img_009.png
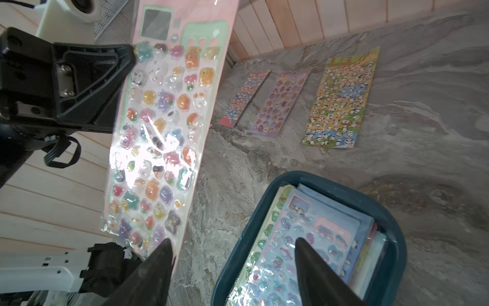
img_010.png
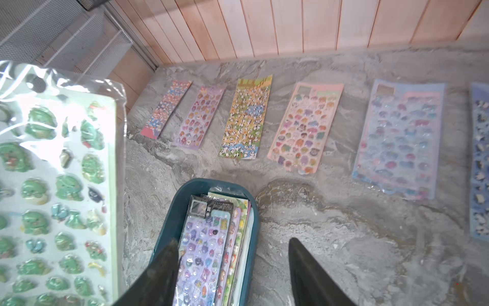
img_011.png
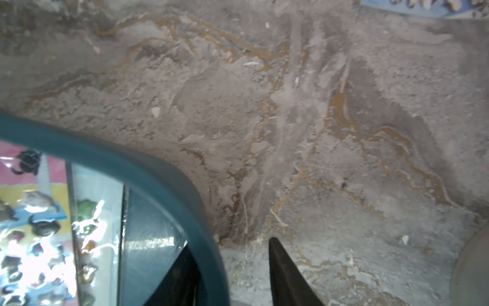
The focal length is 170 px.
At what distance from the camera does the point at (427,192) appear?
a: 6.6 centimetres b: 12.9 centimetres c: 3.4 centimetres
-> b
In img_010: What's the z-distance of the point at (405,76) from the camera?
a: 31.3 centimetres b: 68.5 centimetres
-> a
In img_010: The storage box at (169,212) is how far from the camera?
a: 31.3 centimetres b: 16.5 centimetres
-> a
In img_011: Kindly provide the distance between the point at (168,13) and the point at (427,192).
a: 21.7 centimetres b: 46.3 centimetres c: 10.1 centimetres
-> a
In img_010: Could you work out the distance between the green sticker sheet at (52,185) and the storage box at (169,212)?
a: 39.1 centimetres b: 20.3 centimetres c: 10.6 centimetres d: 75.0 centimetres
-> b
